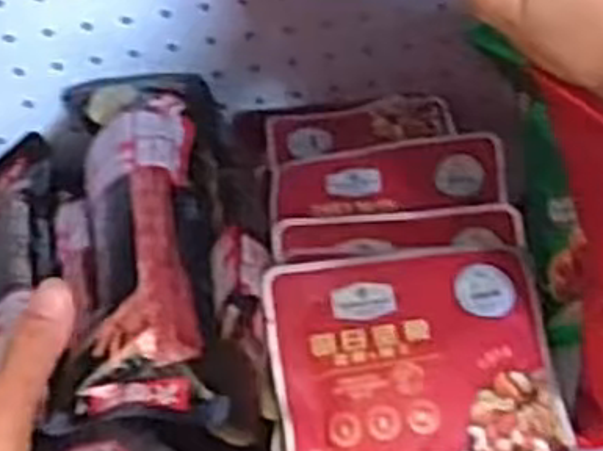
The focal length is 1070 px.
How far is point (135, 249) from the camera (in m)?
0.56
